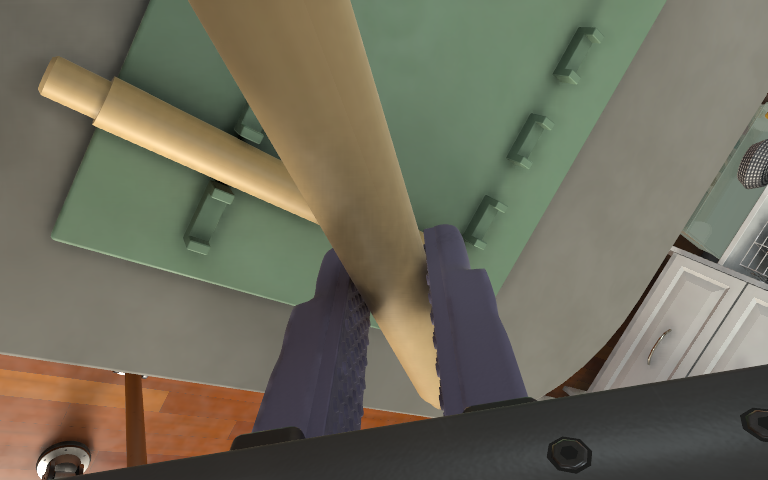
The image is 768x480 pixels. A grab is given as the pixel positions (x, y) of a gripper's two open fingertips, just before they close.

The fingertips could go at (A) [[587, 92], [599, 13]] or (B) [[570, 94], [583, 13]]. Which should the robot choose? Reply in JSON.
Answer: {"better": "B", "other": "slips"}

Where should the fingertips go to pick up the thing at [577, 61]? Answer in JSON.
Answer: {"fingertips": [[557, 41], [586, 69]]}

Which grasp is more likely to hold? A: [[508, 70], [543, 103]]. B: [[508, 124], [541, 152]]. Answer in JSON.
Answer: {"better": "B", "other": "slips"}

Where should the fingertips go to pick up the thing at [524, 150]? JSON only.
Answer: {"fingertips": [[509, 128], [540, 150]]}

